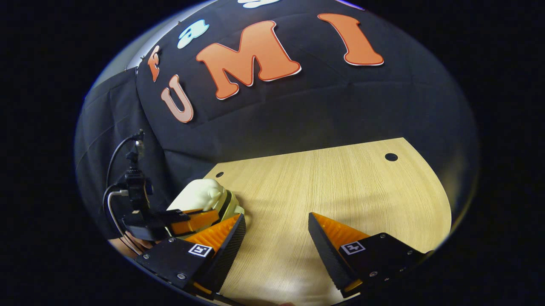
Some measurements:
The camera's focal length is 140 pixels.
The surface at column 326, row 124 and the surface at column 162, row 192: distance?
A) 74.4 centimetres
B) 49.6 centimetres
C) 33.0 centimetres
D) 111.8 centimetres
D
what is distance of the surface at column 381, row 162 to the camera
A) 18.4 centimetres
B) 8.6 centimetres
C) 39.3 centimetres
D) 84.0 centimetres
C
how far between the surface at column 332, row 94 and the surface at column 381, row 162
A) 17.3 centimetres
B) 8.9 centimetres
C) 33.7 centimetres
C
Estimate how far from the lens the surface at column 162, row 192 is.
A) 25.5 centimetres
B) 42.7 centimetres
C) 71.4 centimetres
C
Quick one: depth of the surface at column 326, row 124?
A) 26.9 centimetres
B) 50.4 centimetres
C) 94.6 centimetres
B
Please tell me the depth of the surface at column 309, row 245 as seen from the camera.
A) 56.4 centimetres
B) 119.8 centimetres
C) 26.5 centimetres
C
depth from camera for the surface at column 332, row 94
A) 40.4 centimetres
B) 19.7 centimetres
A
